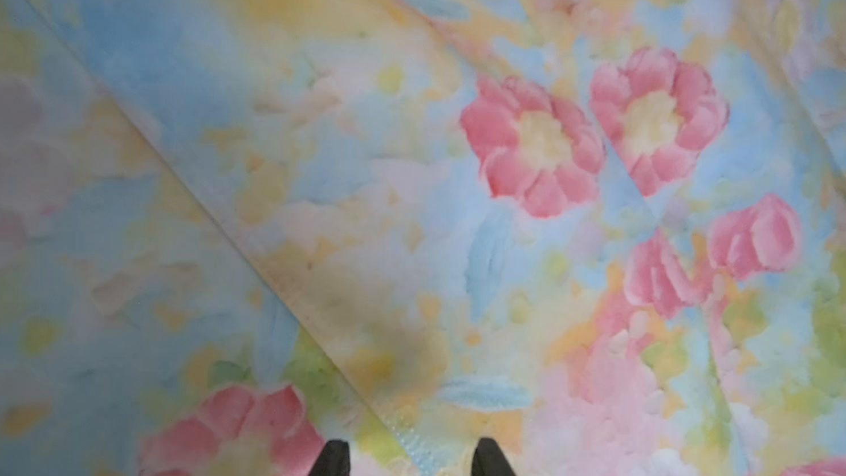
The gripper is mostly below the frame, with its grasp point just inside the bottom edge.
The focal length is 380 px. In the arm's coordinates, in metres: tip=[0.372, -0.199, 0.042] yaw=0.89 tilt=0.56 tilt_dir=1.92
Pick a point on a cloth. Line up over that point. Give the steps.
Cloth: at (408, 179)
Where the gripper would land: (380, 422)
Error right in the image ~ 0.009 m
Error up in the image ~ 0.070 m
Image right, in the arm's axes = (cos(yaw), sin(yaw)) = (cos(0.89), sin(0.89)) = (0.629, 0.777)
Image up, in the arm's axes = (-sin(yaw), cos(yaw)) = (-0.777, 0.629)
Move = error right * image right + error up * image up = 0.009 * (0.629, 0.777) + 0.070 * (-0.777, 0.629) = (-0.049, 0.051) m
Goal = tip + move = (0.372, -0.199) + (-0.049, 0.051) = (0.323, -0.148) m
Length of the move = sqrt((-0.049)**2 + 0.051**2) = 0.071 m
Lined up before moving (within 0.02 m)? 0.071 >= 0.02, so no
